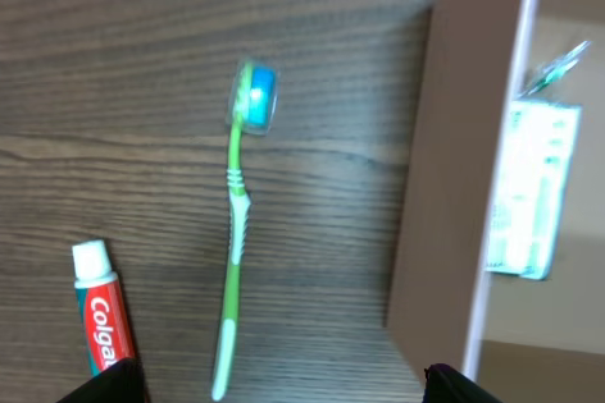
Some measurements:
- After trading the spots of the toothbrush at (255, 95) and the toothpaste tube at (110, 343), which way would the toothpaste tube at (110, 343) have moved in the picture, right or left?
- right
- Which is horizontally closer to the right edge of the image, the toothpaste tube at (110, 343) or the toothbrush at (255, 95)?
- the toothbrush
